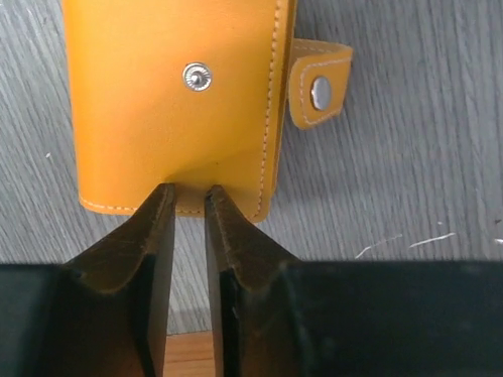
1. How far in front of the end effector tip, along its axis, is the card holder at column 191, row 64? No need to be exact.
Approx. 2 cm.
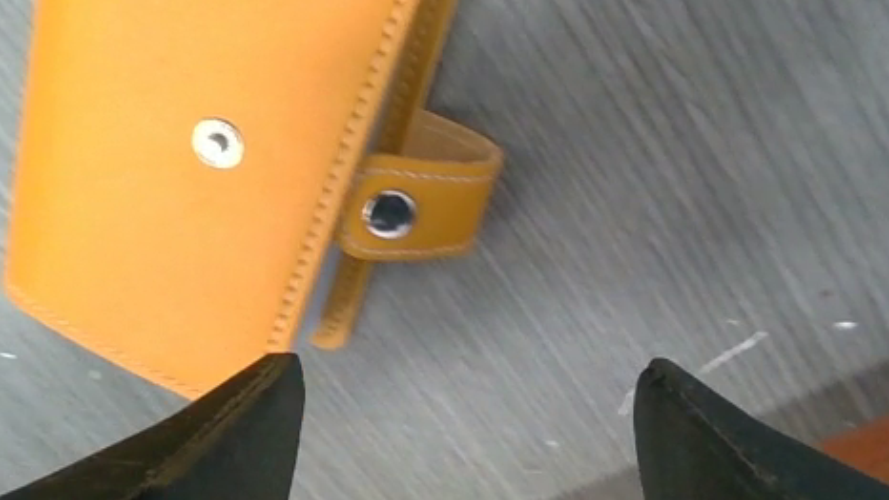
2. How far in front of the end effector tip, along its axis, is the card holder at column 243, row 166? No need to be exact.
Approx. 3 cm.
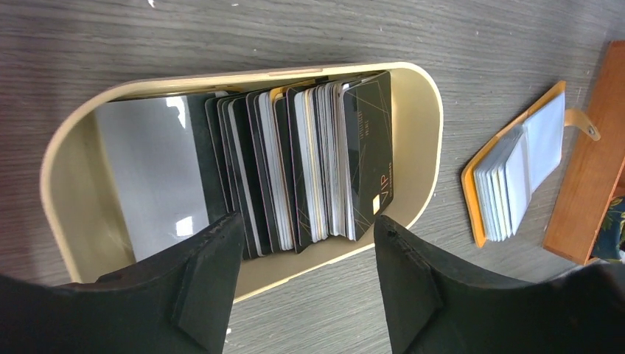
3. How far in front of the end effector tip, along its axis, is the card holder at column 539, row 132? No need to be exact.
Approx. 15 cm.
